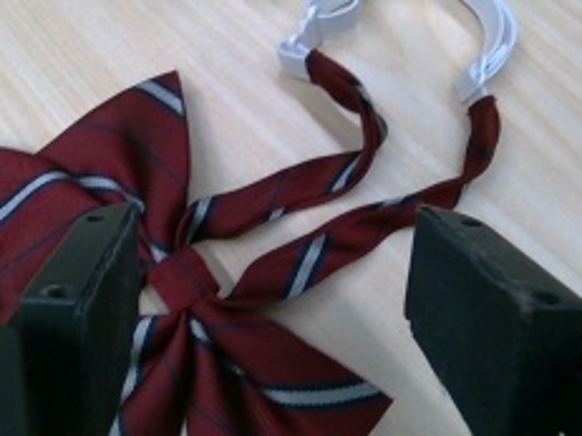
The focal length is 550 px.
Prompt: So how far away from us is point x=565, y=61 in this picture?
Response: About 19.1 centimetres.

Prompt: How long would a straight line from point x=565, y=61 to point x=565, y=255 be?
Response: Looks like 6.5 centimetres.

Prompt: What's the straight distance from point x=341, y=167 over to point x=399, y=296?
Response: Looks like 4.3 centimetres.

Prompt: For point x=341, y=167 and point x=217, y=321, whose distance to the camera is larger?
Response: Farther: point x=341, y=167

Prompt: How much distance separates the camera from point x=399, y=296?
Response: I'd say 17.0 centimetres.

Prompt: the depth at point x=401, y=180?
Response: Point x=401, y=180 sits about 17.9 centimetres away.

Prompt: Estimate the camera's range to point x=565, y=255.
Response: It's about 17.5 centimetres away.

Prompt: Need depth of point x=192, y=225 from the camera.
Response: Maybe 16.3 centimetres.

